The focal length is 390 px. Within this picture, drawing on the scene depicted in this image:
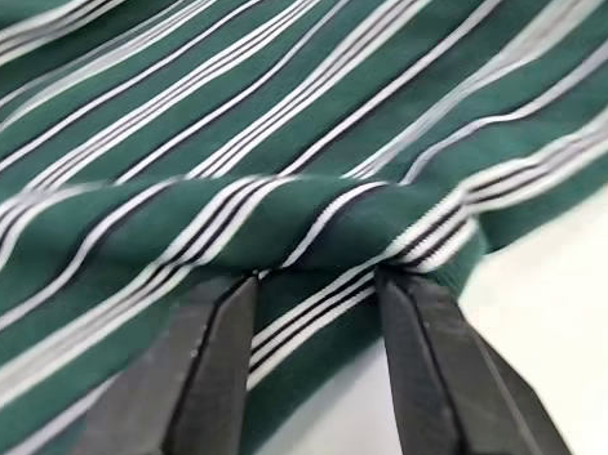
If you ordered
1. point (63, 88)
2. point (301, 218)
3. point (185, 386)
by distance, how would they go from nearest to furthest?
point (185, 386) → point (301, 218) → point (63, 88)

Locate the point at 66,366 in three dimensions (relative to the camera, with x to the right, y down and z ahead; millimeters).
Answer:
(-63, 37, 108)

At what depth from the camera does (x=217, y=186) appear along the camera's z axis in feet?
0.335

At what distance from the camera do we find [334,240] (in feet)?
0.296

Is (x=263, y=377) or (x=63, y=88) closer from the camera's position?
(x=263, y=377)

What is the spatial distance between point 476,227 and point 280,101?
7.5cm

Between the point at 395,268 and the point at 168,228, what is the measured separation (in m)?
0.057

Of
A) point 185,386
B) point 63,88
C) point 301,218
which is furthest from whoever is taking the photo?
point 63,88

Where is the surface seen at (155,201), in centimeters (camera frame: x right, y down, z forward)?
(-3.8, -0.7, 10.5)

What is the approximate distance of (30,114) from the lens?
153 mm

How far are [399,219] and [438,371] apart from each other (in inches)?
1.44

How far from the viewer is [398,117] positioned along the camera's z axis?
120 millimetres

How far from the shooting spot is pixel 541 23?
0.116m

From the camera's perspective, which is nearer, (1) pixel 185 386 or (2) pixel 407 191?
(1) pixel 185 386

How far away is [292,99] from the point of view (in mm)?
130

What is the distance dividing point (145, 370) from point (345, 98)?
0.314 feet

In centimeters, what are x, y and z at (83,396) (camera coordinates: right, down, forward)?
(-5.7, 4.4, 10.6)

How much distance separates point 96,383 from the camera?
4.16 inches

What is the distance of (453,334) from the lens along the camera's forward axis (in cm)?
6.5

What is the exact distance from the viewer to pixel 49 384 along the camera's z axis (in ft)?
0.355

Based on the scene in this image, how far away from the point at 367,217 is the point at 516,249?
4.5 centimetres

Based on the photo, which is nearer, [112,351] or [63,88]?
[112,351]
